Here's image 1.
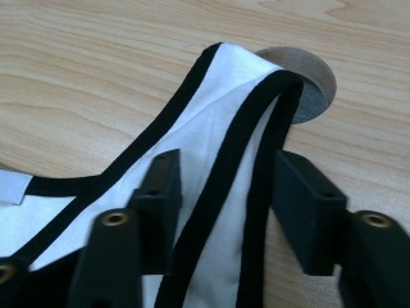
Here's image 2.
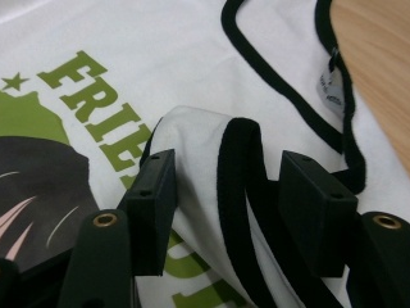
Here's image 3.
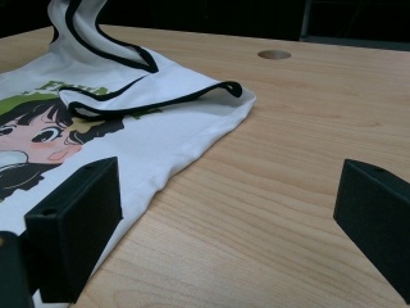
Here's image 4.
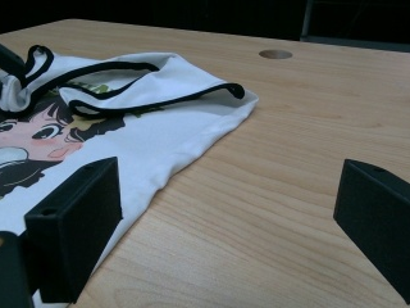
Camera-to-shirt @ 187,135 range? 0.23m
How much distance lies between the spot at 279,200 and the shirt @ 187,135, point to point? 0.10m
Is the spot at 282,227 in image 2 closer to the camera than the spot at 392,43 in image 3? Yep
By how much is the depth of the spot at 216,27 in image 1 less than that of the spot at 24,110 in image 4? 0.11m
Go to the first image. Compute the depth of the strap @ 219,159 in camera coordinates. 0.10m
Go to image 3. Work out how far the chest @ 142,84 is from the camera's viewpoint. 0.31m
